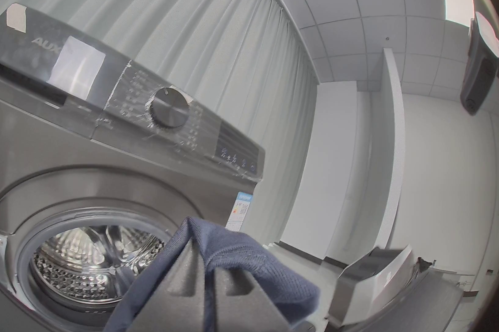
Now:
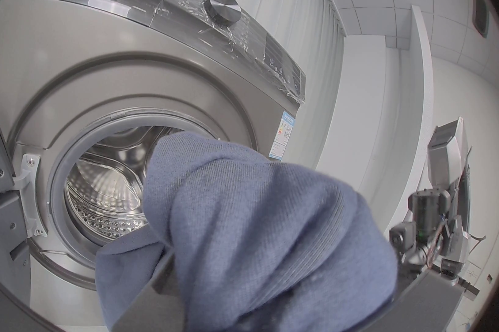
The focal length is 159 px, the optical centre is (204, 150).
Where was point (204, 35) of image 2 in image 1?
[149, 141]
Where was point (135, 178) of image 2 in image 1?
[99, 238]
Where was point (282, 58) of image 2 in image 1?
[238, 143]
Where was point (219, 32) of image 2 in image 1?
[163, 137]
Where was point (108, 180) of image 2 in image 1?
[72, 238]
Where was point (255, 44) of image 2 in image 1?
[206, 139]
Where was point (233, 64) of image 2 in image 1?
[180, 164]
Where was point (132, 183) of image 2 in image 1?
[96, 242]
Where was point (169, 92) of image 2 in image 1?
[115, 195]
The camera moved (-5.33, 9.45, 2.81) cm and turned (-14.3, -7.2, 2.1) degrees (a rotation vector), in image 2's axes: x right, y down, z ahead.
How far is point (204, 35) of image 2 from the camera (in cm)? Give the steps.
In image 1: (149, 141)
Lens distortion: too large to triangulate
Depth by eye ≈ 19.2 cm
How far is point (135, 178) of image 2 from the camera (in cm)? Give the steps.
In image 1: (99, 238)
Lens distortion: too large to triangulate
Depth by eye ≈ 50.9 cm
